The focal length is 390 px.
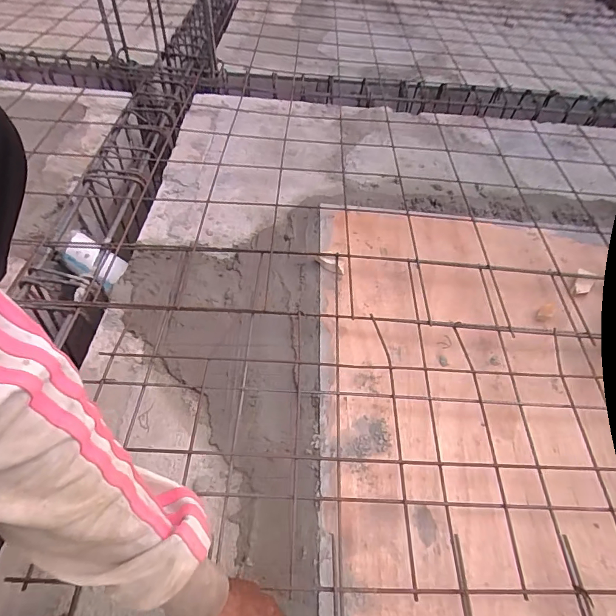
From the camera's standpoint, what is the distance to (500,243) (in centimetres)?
92.4

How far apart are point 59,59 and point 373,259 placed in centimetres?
131.7

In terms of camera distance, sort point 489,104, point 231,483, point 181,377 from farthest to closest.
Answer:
point 489,104 → point 181,377 → point 231,483

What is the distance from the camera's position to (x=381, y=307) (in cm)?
76.2

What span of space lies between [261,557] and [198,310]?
40.2 cm

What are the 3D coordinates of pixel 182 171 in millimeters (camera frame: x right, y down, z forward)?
(-326, -356, 1021)

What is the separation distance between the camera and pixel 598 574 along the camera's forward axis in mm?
526

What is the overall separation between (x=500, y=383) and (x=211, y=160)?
34.87 inches

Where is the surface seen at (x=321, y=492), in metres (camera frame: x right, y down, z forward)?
(0.018, 0.259, 0.550)

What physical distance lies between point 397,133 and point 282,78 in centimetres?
48.1

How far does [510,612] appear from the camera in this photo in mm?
495

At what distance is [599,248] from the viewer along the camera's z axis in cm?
93.3

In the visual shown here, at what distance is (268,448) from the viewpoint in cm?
59.0

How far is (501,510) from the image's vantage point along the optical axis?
576 mm

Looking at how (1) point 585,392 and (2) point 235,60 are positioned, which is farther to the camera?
(2) point 235,60

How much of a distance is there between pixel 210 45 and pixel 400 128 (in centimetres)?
77.7

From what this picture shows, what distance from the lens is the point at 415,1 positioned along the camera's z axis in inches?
79.34

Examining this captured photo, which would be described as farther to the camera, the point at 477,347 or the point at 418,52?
the point at 418,52

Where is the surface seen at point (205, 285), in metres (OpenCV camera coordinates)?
(-0.203, -0.045, 0.779)

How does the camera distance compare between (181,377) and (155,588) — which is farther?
(181,377)

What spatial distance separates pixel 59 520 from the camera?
0.27 metres

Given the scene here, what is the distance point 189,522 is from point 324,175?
0.89 m

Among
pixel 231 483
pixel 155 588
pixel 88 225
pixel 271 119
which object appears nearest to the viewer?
pixel 155 588
